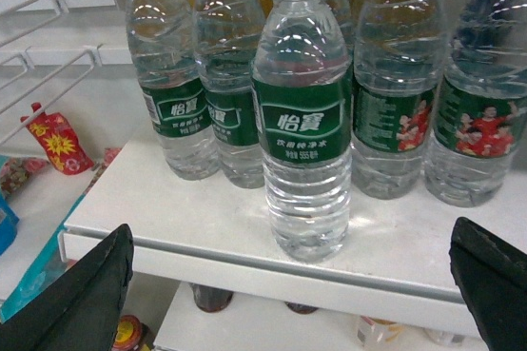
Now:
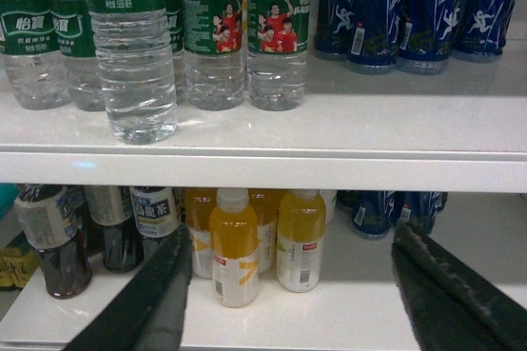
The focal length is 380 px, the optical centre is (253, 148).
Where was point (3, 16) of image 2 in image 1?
[158, 104]
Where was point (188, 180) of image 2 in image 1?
[360, 308]
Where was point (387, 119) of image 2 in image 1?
out of view
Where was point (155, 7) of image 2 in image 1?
[343, 150]
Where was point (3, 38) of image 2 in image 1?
[158, 122]
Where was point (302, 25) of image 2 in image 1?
[522, 125]
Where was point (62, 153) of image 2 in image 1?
[225, 261]
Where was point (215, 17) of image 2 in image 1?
[403, 117]
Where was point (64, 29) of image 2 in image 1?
[220, 118]
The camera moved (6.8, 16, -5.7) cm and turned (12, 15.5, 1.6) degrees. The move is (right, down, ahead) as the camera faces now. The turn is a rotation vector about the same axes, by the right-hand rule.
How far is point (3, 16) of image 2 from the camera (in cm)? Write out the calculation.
Match in image 1: (158, 104)
Lens distortion: small
Without the rotation = (158, 104) rotated by (-12, -15.5, -1.6) degrees = (37, 188)
Disparity in y = 188 - 16 = 172 px
Pixels from centre = 188 - 148 = 40 px
Depth = (focal length · move down - pixels from centre · move ahead) / disparity = (380 · 16 - 40 · (-5.7)) / 172 = (6080 - (-228)) / 172 = 6308 / 172 = 36.7 cm
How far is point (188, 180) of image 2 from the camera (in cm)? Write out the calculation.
Match in image 1: (360, 308)
Lens distortion: small
Without the rotation = (360, 308) rotated by (-12, -15.5, -1.6) degrees = (266, 401)
Disparity in y = 401 - 180 = 221 px
Pixels from centre = 401 - 148 = 253 px
Depth = (focal length · move down - pixels from centre · move ahead) / disparity = (380 · 16 - 253 · (-5.7)) / 221 = (6080 - (-1442.1)) / 221 = 7522.1 / 221 = 34.0 cm
